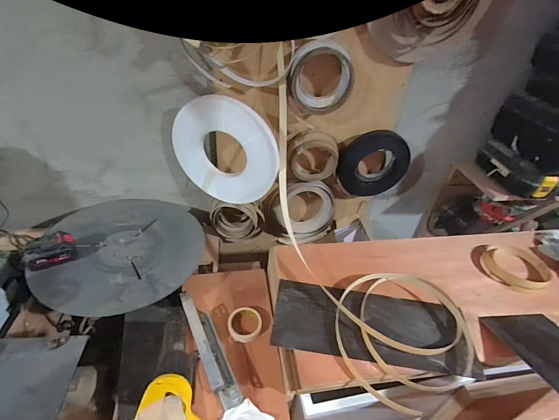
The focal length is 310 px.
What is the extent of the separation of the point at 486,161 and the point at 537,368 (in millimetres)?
739

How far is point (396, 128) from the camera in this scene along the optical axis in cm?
106.5

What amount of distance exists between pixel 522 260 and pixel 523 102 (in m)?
0.515

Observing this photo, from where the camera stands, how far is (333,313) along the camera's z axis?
0.767 meters

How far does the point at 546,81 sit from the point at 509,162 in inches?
10.35

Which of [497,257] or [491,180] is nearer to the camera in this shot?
[497,257]

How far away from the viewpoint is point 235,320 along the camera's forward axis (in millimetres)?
887

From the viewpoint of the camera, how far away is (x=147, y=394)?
1.523 ft

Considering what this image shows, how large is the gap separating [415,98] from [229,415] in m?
1.056

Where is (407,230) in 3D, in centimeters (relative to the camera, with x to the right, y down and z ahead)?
(61.7, 10.0, 147.3)

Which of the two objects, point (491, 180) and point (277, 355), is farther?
point (491, 180)

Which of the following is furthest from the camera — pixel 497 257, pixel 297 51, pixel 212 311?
pixel 497 257

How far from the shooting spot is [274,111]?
3.237 ft

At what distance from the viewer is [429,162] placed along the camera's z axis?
126.3 cm

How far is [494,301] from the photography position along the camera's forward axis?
86.1cm

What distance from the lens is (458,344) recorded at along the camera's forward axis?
726mm

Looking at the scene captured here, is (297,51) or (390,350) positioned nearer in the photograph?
(390,350)

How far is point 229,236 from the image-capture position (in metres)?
1.151

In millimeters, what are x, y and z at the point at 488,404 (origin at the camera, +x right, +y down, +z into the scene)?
(725, 676, 1063)

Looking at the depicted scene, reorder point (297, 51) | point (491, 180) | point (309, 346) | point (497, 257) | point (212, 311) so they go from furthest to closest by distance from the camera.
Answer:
point (491, 180) → point (497, 257) → point (212, 311) → point (297, 51) → point (309, 346)

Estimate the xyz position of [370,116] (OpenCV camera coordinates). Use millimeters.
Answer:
(308, -316, 1037)

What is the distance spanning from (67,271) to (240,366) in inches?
21.15

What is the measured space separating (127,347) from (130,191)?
55.1 cm
